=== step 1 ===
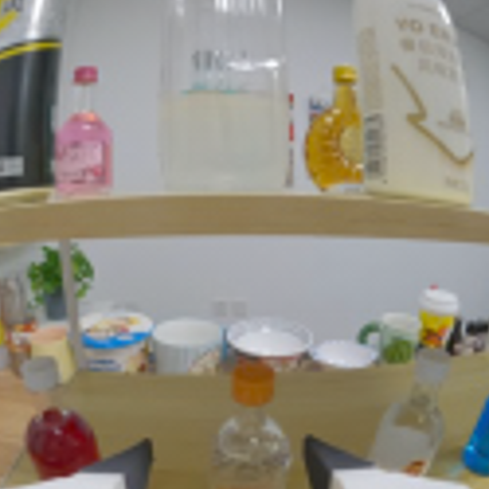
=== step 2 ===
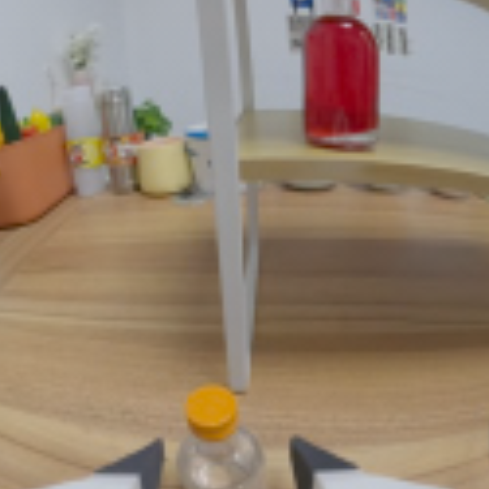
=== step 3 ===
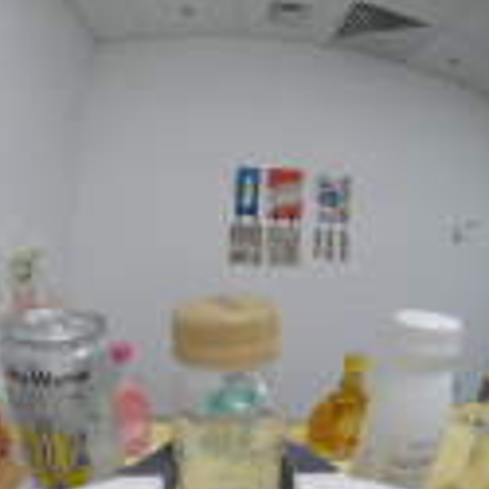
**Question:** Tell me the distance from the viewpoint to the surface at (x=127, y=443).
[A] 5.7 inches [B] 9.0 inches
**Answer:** B

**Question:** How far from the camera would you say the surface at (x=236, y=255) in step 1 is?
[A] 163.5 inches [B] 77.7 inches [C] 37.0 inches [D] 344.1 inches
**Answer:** B

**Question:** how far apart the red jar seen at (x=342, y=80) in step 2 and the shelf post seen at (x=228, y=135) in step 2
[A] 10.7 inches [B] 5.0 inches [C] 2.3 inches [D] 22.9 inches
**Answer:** C

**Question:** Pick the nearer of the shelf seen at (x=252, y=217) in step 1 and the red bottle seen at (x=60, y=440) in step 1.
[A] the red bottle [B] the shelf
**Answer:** B

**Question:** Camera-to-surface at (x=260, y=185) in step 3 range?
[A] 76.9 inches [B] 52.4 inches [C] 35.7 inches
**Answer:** A

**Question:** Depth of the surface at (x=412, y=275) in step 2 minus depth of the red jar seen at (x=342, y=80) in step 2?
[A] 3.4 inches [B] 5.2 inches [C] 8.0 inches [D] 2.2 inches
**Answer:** C

